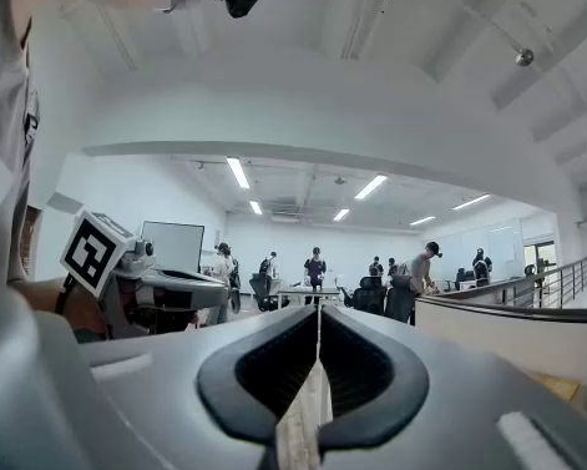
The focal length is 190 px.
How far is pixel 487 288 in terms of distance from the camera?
1.39 m

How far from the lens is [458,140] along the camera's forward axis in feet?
4.75

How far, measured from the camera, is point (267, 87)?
1.42 metres

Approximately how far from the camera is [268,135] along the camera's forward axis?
136.6cm

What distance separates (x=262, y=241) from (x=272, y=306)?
2.05 meters

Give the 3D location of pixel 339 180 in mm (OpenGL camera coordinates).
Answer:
(864, 1044, -3375)

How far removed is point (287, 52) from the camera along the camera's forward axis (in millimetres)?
1480

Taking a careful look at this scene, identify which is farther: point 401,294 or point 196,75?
point 401,294

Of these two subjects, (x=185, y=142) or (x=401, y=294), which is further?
(x=401, y=294)

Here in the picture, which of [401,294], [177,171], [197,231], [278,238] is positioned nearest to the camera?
[401,294]

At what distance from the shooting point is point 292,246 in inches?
207.60

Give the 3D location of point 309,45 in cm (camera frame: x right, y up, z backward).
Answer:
(9.6, 209.2, -148.7)

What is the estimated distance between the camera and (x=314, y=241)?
528.5 cm

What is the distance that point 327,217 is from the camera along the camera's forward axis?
5336 millimetres

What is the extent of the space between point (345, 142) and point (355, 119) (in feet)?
0.97

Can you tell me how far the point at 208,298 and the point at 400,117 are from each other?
2077 millimetres

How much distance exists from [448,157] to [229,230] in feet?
17.15

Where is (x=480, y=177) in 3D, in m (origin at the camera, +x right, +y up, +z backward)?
(2.068, 0.606, -1.410)

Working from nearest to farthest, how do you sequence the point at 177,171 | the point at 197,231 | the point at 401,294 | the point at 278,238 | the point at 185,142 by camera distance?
the point at 185,142
the point at 401,294
the point at 197,231
the point at 177,171
the point at 278,238

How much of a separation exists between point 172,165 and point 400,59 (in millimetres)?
4471

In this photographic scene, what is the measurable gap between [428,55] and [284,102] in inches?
79.39

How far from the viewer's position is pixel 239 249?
208.43 inches
